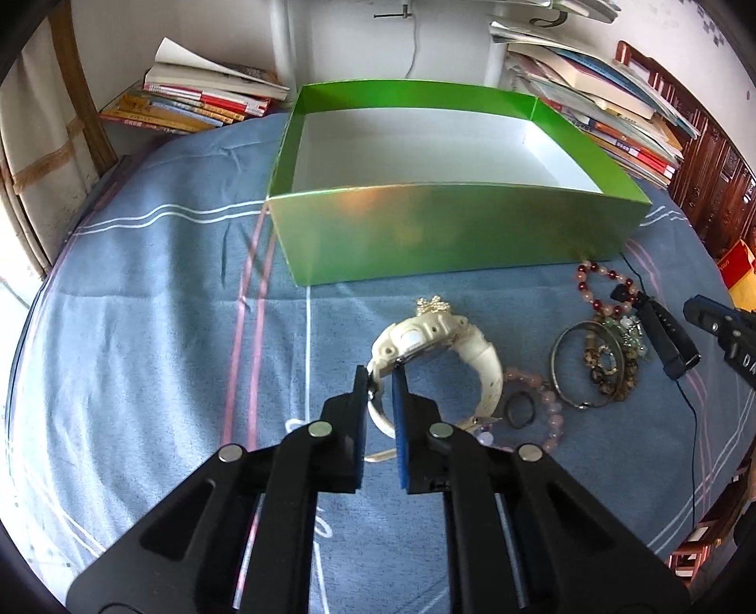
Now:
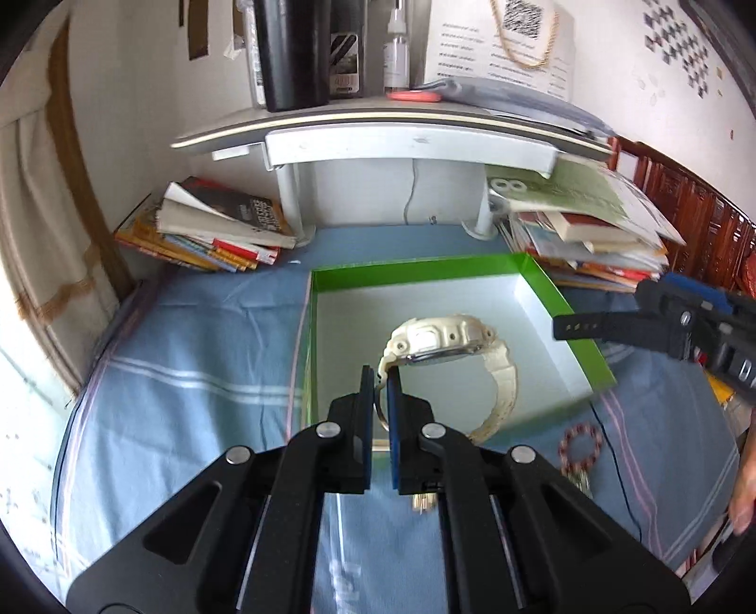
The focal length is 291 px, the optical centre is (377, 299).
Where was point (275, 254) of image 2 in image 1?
[265, 105]
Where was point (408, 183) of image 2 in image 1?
[408, 52]
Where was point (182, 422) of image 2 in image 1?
[139, 258]
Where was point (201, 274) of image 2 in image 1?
[186, 136]
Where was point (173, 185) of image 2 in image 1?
[163, 42]
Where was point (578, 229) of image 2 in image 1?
[588, 80]
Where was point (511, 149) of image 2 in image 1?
out of view
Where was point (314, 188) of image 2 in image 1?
[311, 52]
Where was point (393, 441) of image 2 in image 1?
on the gripper
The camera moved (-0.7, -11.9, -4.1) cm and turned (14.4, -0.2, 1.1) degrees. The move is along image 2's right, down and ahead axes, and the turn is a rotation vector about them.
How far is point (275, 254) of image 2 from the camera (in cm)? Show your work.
Same point in image 1: (265, 105)
Lens distortion: too large to triangulate
Depth ~ 42.6 cm
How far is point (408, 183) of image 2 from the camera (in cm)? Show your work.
Same point in image 1: (408, 52)
Lens distortion: too large to triangulate
Depth ~ 51.4 cm
